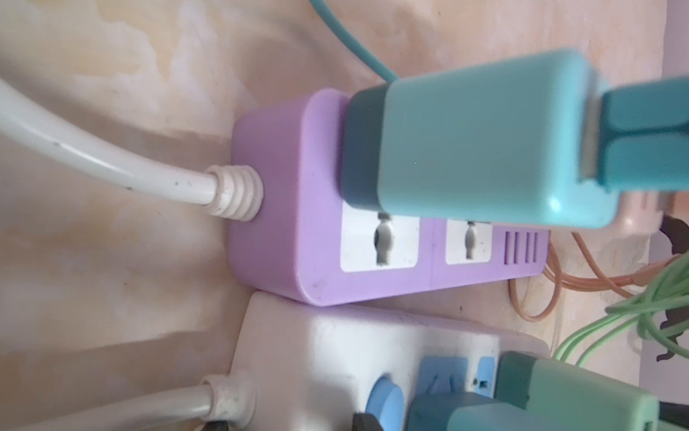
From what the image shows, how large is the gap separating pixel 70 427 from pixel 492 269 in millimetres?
147

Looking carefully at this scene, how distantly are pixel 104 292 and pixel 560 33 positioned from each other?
328mm

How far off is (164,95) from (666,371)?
0.805 meters

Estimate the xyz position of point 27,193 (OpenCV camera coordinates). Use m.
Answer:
(-0.065, -0.004, 0.066)

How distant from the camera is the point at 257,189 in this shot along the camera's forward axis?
0.088 meters

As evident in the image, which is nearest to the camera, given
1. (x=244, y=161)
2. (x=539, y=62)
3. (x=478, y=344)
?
(x=539, y=62)

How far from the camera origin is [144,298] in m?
0.084

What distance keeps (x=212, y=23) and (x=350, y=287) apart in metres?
0.074

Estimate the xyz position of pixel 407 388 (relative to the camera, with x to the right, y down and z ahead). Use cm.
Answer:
(1.9, 5.0, 11.6)

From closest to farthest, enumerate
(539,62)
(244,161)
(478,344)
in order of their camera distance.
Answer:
(539,62), (244,161), (478,344)

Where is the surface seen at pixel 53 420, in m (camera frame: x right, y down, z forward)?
(-0.064, 0.042, 0.070)

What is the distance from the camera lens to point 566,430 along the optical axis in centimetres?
11.6

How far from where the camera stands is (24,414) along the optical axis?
6.7 centimetres

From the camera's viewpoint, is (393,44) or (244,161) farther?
(393,44)

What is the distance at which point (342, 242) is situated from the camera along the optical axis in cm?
9.2

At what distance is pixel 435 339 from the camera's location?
0.127 m

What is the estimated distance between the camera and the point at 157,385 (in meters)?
0.087

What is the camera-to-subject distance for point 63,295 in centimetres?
7.1

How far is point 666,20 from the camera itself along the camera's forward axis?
655 millimetres

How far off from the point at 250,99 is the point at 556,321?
0.304 meters

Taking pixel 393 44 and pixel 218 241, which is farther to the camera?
pixel 393 44

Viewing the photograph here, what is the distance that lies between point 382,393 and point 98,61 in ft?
0.348

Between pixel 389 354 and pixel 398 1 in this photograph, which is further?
pixel 398 1
